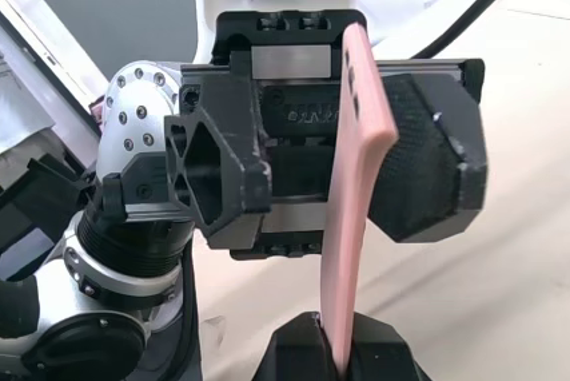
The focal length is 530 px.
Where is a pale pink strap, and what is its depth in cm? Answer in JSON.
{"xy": [359, 169], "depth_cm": 6.4}
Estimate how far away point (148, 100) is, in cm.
22.4
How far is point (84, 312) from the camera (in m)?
0.281
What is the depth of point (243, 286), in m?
0.418
